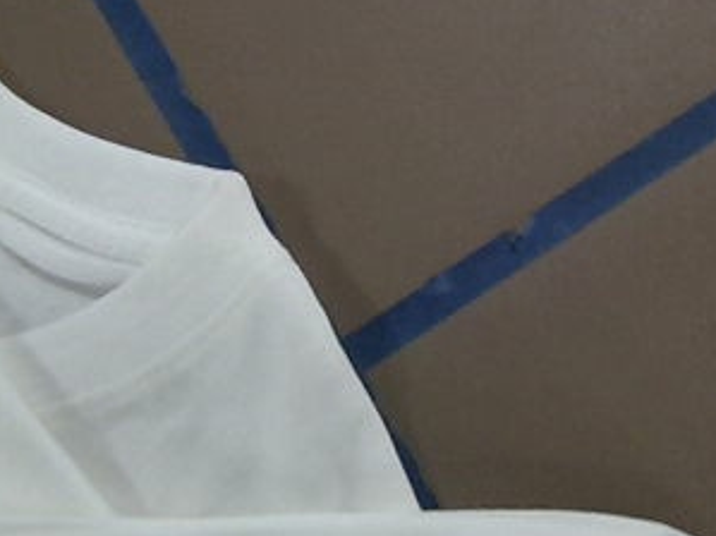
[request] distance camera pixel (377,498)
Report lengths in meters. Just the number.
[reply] 0.244
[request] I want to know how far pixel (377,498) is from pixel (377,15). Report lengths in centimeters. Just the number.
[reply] 12.0
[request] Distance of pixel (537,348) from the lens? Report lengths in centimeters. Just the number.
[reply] 24.5
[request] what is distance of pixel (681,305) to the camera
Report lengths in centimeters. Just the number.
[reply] 23.7
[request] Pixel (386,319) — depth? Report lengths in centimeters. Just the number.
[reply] 25.8
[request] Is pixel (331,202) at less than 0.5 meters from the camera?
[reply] Yes
